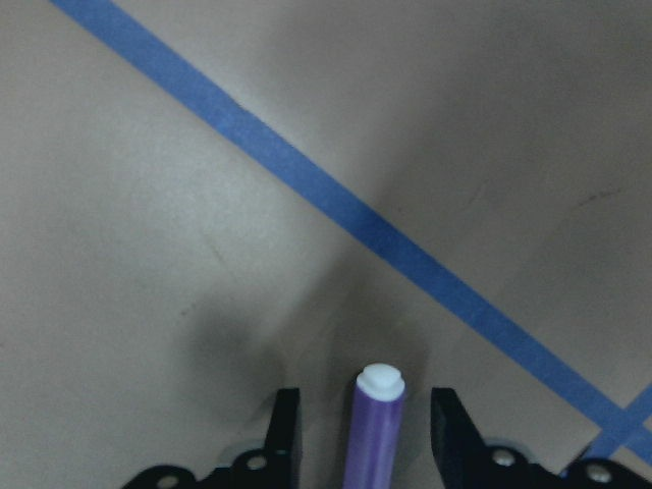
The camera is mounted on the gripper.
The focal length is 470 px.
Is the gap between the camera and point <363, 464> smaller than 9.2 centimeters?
No
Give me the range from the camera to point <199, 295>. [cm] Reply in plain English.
Around 14.6 centimeters.
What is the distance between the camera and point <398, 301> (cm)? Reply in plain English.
About 15.0 centimeters.
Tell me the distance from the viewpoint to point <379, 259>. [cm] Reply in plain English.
About 14.6 centimeters.
